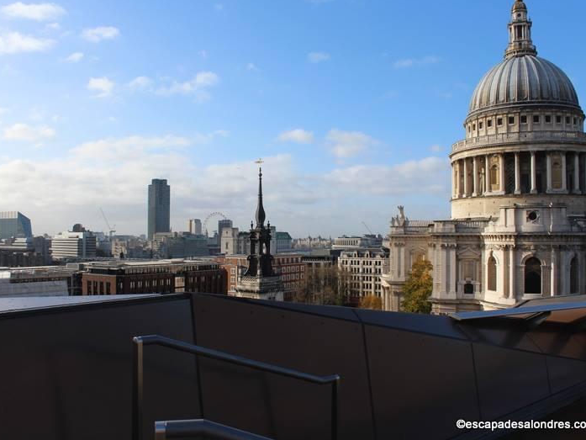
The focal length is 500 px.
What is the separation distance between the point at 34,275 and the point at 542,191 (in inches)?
2781

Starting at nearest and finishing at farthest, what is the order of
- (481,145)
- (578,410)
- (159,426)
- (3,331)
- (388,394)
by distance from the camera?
(159,426) → (3,331) → (388,394) → (578,410) → (481,145)

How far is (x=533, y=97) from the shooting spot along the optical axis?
54533 millimetres

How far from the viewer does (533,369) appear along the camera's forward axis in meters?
9.07

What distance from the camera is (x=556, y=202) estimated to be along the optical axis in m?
50.9

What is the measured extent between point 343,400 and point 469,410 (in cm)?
254

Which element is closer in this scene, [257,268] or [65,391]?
[65,391]

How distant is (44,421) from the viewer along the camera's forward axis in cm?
431

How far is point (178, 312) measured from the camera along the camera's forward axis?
5.93m

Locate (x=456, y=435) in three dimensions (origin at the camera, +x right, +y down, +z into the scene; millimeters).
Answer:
(2434, 3218, 7577)

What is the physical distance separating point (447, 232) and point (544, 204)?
32.6 feet

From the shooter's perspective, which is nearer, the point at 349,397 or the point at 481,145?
the point at 349,397

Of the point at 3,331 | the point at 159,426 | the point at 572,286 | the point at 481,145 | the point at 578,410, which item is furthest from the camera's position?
the point at 481,145

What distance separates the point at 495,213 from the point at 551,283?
12.0 meters

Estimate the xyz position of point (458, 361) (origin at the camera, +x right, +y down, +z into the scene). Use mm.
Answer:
(2649, 2264, 8124)

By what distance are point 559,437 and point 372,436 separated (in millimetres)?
3017

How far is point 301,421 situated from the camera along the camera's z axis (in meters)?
6.30

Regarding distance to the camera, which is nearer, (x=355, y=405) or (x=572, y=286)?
(x=355, y=405)

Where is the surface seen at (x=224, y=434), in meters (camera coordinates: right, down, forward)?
(-0.35, 1.09, 2.53)

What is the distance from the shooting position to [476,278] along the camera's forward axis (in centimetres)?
4743

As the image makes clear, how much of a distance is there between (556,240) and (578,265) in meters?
3.12

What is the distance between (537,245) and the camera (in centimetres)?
4282

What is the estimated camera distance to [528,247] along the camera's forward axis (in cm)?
4311
